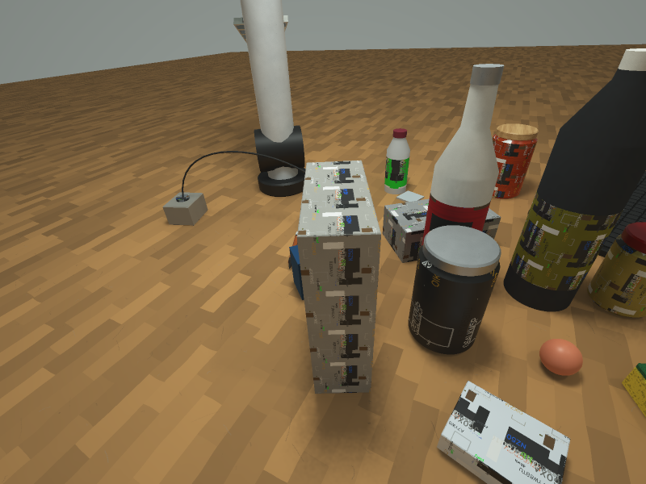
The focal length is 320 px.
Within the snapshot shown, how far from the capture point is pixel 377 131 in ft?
3.891

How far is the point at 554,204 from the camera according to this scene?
37.3 cm

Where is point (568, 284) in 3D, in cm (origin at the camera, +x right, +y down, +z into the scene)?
(31.9, 5.5, 41.1)

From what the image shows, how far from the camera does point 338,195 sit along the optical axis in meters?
0.288

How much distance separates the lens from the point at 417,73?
2351 mm

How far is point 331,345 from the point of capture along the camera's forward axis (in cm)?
31.0

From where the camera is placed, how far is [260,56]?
616 millimetres

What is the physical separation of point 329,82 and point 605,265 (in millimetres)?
2147

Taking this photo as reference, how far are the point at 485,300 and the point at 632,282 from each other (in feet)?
0.721

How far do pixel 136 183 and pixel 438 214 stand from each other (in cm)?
84.1

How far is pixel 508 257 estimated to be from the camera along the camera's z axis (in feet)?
1.778

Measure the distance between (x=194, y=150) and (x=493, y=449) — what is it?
114.7cm

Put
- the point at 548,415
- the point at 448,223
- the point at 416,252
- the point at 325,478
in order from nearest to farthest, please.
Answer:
1. the point at 325,478
2. the point at 548,415
3. the point at 448,223
4. the point at 416,252

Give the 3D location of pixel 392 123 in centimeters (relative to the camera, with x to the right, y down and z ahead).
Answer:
(28.3, -48.2, 127.6)

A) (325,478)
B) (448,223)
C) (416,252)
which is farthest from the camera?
(416,252)

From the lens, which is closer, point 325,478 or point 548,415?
point 325,478

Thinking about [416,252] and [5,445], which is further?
[416,252]

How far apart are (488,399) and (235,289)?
1.223 feet

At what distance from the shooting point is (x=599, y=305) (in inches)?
17.24

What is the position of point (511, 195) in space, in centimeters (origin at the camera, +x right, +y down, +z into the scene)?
(42.0, -10.3, 70.2)

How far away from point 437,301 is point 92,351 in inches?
17.71

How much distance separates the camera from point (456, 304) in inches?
13.31
